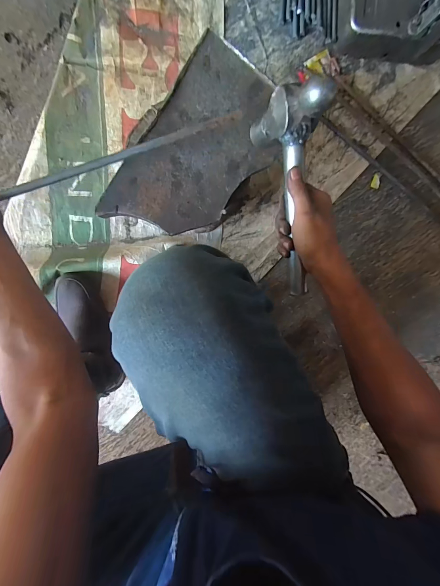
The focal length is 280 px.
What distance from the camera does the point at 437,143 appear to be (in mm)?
706

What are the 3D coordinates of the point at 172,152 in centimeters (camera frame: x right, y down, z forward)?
(-6.9, -20.5, 40.6)

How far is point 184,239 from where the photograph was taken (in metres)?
0.64

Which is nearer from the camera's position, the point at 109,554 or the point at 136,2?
the point at 109,554

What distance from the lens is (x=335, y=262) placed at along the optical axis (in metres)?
0.33

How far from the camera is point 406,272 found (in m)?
0.72

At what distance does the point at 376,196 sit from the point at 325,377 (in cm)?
47.1

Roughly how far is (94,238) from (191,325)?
21.61 inches

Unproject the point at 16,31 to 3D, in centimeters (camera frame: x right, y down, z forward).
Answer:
(-40.5, -52.2, 55.7)

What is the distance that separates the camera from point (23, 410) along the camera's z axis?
0.967ft

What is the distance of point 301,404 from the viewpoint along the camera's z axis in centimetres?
26.3

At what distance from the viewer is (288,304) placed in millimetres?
692

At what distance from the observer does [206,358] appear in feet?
0.56

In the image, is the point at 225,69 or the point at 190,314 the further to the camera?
the point at 225,69

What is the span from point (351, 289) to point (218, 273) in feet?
0.67

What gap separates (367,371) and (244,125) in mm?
380

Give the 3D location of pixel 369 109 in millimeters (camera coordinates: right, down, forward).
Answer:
(358, -438, 668)

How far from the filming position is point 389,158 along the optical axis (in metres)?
0.69

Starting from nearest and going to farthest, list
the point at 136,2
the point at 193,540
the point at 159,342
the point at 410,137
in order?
the point at 159,342, the point at 193,540, the point at 136,2, the point at 410,137

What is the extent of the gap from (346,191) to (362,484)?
77.7 centimetres

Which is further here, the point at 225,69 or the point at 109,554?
the point at 225,69

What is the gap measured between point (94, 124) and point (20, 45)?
19.6 centimetres

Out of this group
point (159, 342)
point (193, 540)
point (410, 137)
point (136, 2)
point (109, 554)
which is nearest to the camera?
point (159, 342)
